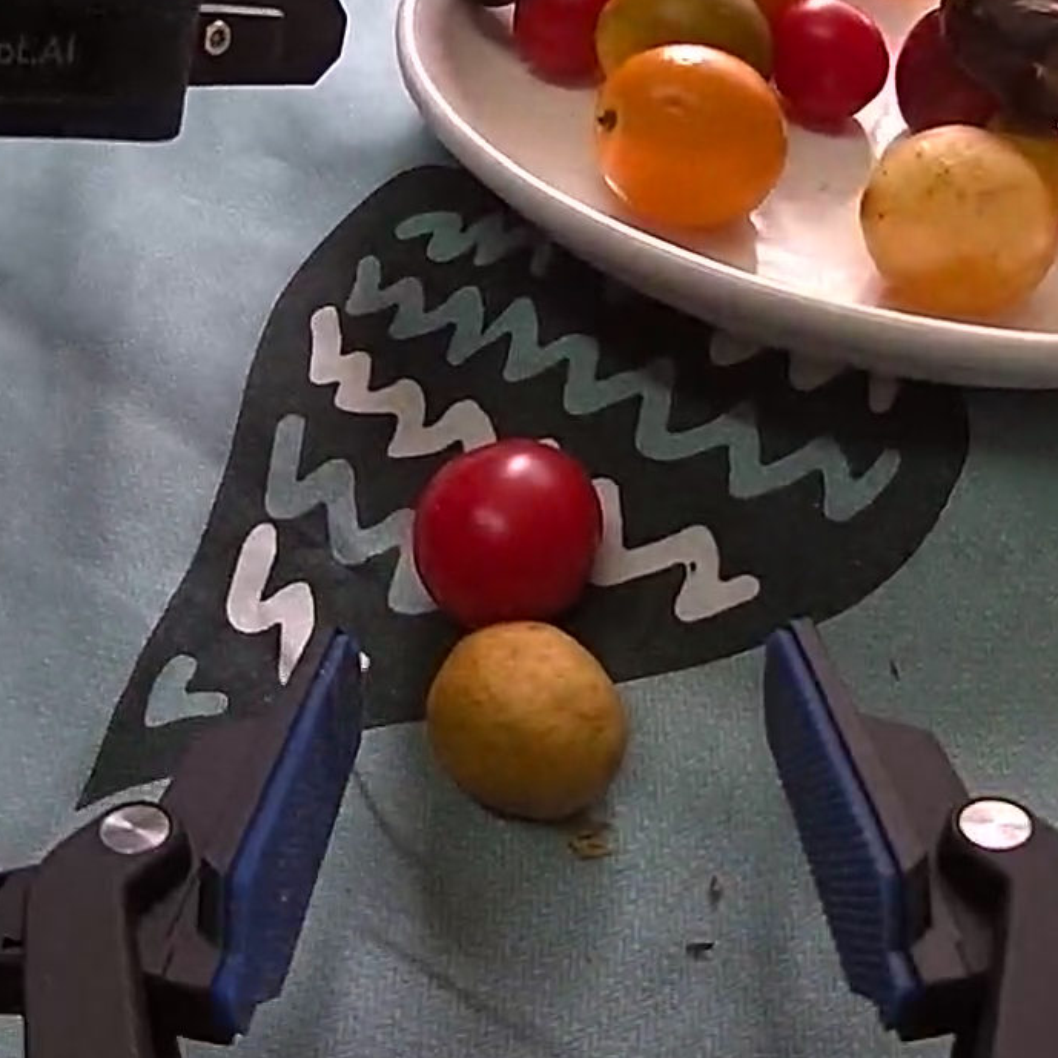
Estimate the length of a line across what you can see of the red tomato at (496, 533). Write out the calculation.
Actual span ≈ 2.9 cm
Opposite edges: (411, 542), (601, 522)
Span in pixels = √((601 − 411)² + (542 − 522)²) = 191 px
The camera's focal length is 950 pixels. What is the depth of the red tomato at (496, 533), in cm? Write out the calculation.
Depth = focal length × actual span ÷ span in pixels = 950 × 2.9 ÷ 191 = 14.4 cm
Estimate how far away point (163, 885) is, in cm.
6.9
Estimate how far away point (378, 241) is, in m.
0.213
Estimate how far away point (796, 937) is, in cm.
11.3
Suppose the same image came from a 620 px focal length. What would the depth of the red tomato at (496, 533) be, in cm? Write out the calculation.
Depth = focal length × actual span ÷ span in pixels = 620 × 2.9 ÷ 191 = 9.4 cm
